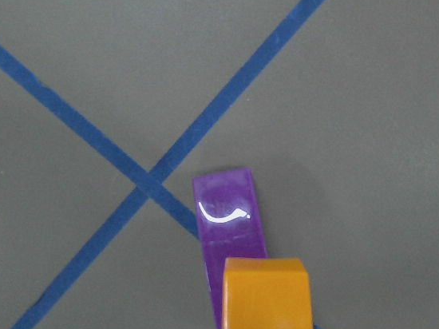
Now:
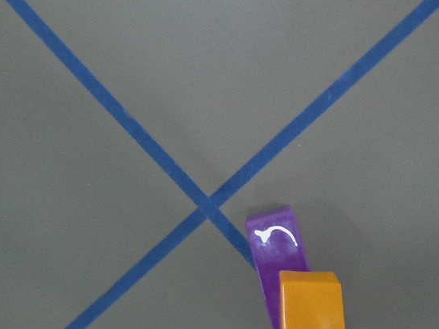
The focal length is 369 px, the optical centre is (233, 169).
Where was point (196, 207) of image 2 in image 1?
[135, 185]
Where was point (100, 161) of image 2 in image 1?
[13, 143]
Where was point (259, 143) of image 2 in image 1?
[202, 102]
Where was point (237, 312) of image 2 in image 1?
[196, 306]
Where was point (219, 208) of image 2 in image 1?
[162, 183]
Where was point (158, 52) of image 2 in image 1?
[70, 4]
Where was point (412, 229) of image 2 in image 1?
[386, 184]
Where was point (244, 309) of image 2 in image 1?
[204, 301]
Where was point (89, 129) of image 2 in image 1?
out of view
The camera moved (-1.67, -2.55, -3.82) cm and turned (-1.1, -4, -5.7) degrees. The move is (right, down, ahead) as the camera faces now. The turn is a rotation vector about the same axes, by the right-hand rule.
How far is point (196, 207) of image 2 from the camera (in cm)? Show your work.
Match in image 1: (135, 185)
Lens distortion: small
Without the rotation = (135, 185) rotated by (1.1, 4, 5.7) degrees = (161, 169)
Disparity in y = 169 - 207 = -38 px
Pixels from centre = 169 - 169 = 0 px
Depth = (focal length * move down - pixels from centre * move ahead) / disparity = (369 * (-2.55) - 0 * (-3.82)) / (-38) = (-940.95 - 0) / (-38) = -940.95 / (-38) = 24.8 cm
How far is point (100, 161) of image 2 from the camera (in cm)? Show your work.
Match in image 1: (13, 143)
Lens distortion: small
Without the rotation = (13, 143) rotated by (1.1, 4, 5.7) degrees = (50, 117)
Disparity in x = 50 - 100 = -50 px
Pixels from centre = 50 - 233 = -183 px
Depth = (focal length * move right - pixels from centre * move ahead) / disparity = (369 * (-1.67) - (-183) * (-3.82)) / (-50) = (-616.23 - 699.06) / (-50) = -1315.29 / (-50) = 26.3 cm
